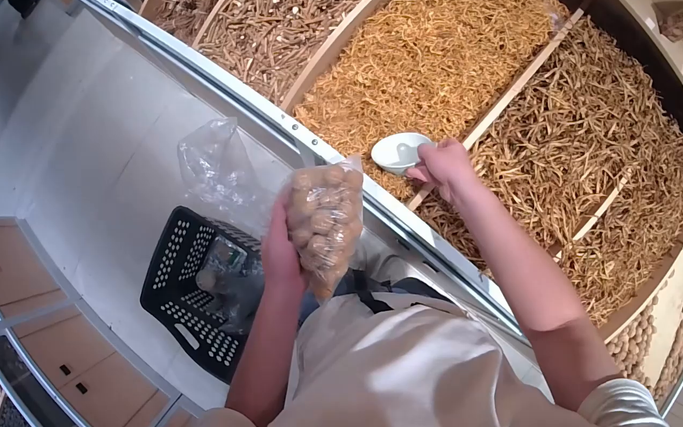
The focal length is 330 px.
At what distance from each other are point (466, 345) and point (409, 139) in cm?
40.4

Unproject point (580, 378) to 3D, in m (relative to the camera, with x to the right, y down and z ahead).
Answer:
(0.242, 0.162, 0.239)

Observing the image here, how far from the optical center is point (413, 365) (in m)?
0.308

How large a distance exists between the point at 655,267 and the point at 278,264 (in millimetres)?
843

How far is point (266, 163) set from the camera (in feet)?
5.279

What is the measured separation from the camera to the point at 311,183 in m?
0.445

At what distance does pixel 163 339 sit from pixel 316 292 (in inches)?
52.15

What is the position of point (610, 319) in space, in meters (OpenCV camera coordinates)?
(0.666, 0.241, 0.583)

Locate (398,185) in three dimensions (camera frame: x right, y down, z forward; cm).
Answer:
(11.2, -5.6, 64.8)

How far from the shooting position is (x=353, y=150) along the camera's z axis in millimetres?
638

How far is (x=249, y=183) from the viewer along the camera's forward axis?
44.9 centimetres

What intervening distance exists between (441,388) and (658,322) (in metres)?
0.913

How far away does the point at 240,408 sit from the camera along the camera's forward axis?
0.379m

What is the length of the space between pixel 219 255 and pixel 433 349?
3.824 ft

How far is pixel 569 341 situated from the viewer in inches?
11.16

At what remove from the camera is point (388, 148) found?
1.994ft

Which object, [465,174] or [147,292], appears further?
[147,292]

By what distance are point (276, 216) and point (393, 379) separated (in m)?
0.266

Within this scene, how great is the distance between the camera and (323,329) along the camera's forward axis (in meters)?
0.530
